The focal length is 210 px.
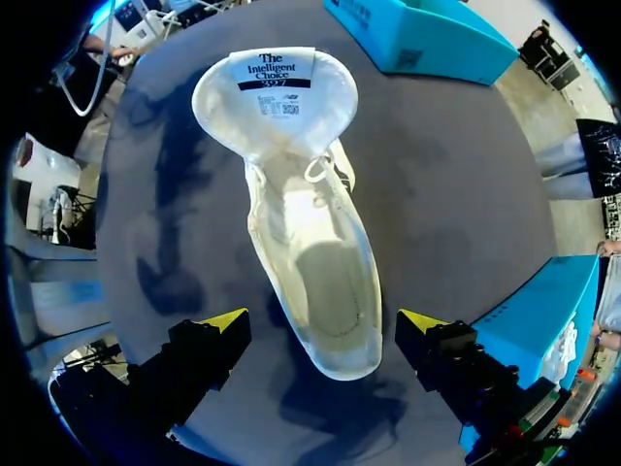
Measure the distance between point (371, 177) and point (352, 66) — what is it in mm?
209

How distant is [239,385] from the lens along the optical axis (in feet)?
0.702

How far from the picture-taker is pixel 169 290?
8.75 inches

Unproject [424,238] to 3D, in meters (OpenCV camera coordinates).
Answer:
(0.122, 0.000, 0.227)

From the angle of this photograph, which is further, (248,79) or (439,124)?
(439,124)

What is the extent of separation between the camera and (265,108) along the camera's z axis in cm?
9.6

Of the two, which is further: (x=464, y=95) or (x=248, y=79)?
(x=464, y=95)

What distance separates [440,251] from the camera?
22.6 cm

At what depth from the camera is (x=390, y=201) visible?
0.754 ft

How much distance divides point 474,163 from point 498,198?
0.223 feet

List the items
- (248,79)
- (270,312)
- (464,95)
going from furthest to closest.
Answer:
1. (464,95)
2. (270,312)
3. (248,79)

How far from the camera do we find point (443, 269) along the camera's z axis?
0.225m

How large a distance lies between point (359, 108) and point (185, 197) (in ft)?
0.883

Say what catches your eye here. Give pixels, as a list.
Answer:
- white shoe [311,261]

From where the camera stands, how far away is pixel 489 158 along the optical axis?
0.768 ft

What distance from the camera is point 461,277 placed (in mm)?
224

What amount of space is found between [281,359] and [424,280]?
0.201m

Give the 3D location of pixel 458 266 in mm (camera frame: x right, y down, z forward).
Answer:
(176, 37, 225)
